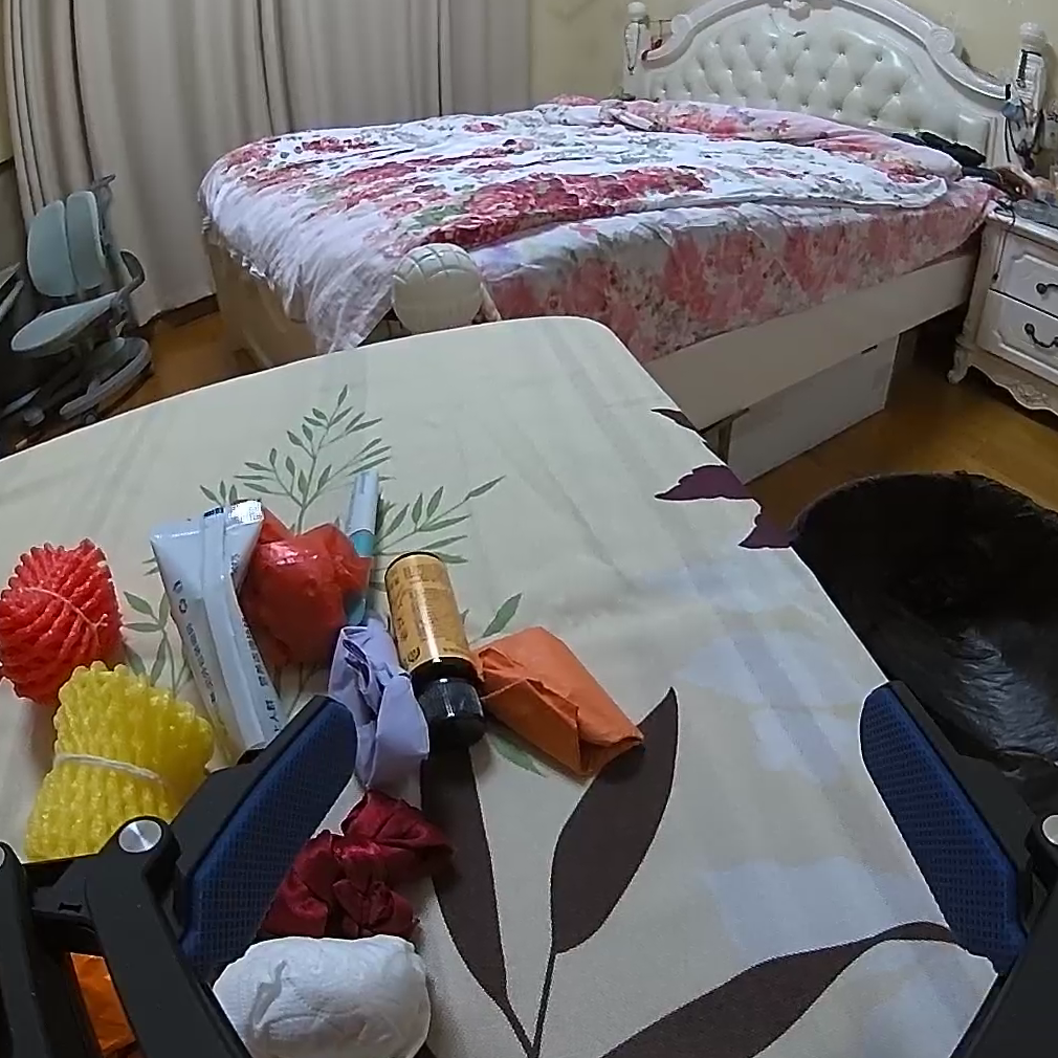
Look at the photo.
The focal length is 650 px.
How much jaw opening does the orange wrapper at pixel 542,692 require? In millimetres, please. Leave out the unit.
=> 29
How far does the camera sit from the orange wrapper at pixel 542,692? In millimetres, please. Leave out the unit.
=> 181
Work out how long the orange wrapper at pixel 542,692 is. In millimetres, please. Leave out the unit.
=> 51
